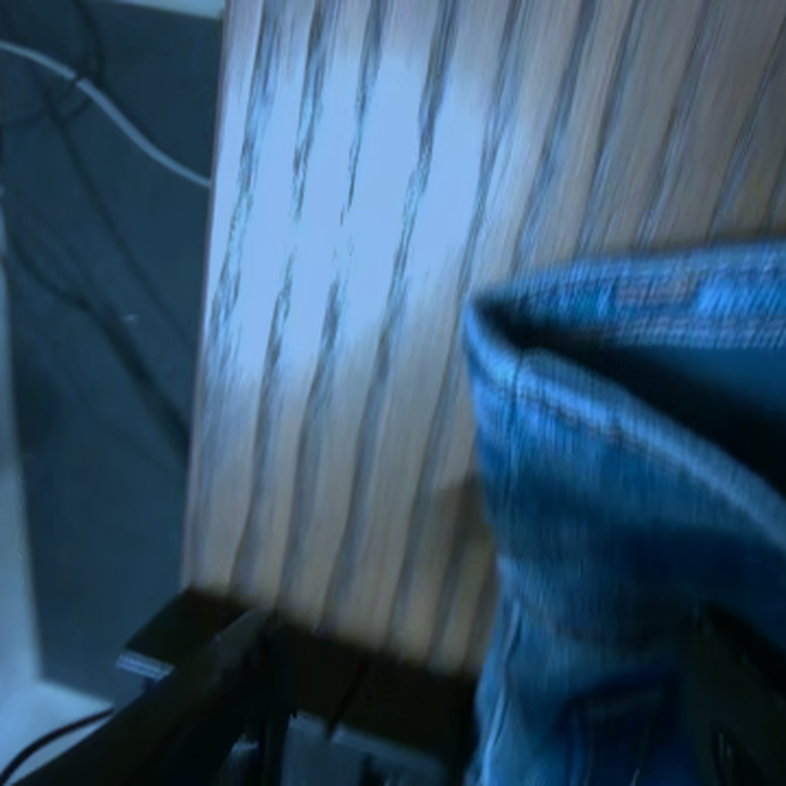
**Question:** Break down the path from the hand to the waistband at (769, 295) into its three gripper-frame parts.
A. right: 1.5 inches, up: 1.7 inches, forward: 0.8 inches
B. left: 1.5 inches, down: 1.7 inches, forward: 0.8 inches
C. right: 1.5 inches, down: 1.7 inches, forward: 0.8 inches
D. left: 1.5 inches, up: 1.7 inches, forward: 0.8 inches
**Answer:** A

